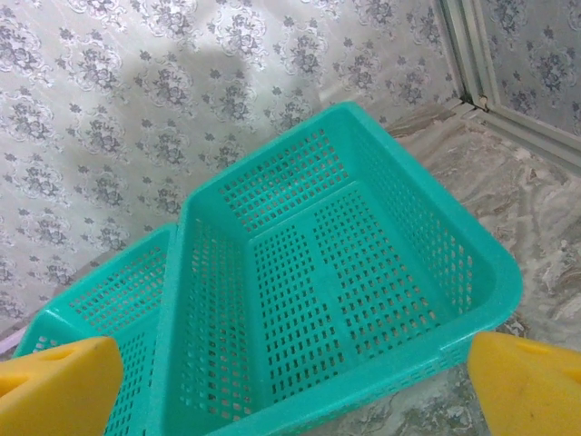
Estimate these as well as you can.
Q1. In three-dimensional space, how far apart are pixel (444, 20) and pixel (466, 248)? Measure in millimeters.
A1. 391 mm

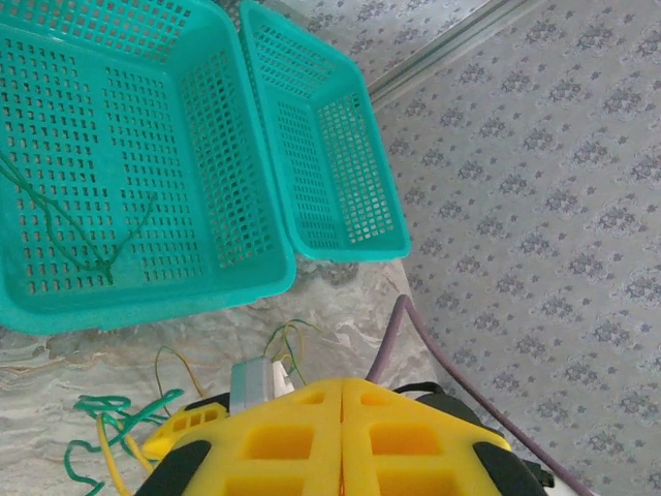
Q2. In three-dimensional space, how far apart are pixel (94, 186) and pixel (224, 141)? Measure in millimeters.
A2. 148 mm

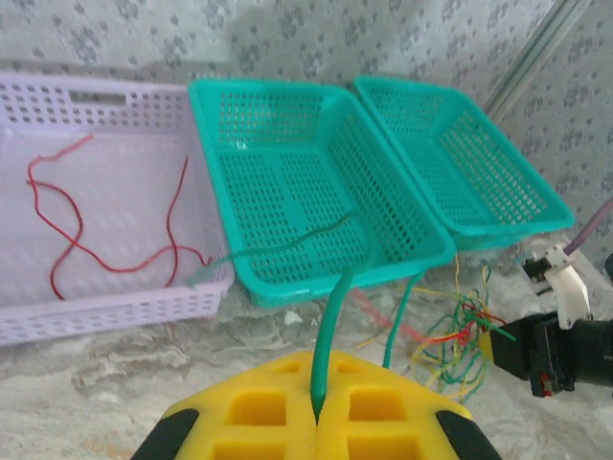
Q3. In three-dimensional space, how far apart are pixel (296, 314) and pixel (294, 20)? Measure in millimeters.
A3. 450 mm

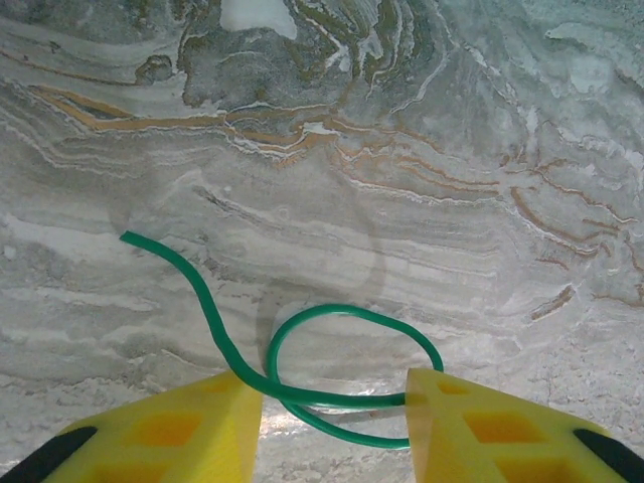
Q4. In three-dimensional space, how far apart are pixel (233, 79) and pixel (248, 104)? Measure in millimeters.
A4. 7 mm

